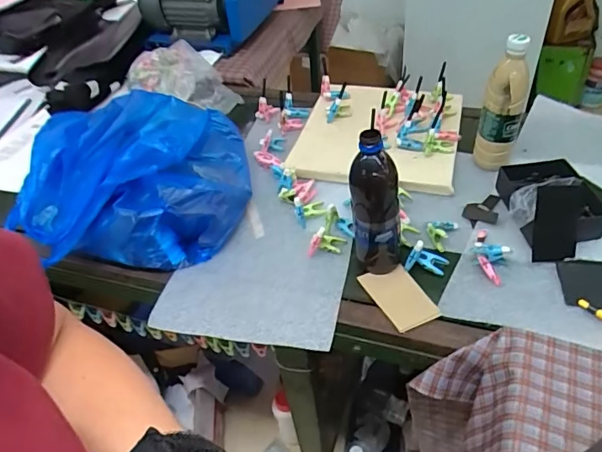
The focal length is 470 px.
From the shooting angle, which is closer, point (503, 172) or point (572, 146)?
point (503, 172)

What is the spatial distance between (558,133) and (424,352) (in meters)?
0.57

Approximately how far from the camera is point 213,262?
0.73 metres

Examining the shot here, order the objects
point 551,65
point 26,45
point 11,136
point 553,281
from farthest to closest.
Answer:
point 551,65 → point 26,45 → point 11,136 → point 553,281

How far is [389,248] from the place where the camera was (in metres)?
0.65

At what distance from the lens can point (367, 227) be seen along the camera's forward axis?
0.63m

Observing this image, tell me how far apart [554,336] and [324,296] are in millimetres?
290

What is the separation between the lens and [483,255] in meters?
0.65

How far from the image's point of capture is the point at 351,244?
0.74m

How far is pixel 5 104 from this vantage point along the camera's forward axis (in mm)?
1119

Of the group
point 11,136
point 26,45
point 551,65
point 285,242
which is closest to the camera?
point 285,242

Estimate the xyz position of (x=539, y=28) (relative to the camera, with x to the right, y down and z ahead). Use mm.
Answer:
(1022, -846, 1951)

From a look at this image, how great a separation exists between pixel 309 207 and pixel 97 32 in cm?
101.9

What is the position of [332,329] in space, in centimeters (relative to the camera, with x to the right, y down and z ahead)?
(4.2, 13.4, 62.2)

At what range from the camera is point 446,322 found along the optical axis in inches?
24.05

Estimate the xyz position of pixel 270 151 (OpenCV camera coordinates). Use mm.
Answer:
(-58, -145, 915)

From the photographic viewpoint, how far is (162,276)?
0.72 m

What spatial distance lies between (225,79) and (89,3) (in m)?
0.61

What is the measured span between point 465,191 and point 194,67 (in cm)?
66.7

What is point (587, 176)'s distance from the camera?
2.603ft

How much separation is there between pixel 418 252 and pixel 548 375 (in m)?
0.22

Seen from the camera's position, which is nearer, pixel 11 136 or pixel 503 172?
pixel 503 172

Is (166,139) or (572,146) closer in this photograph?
(166,139)
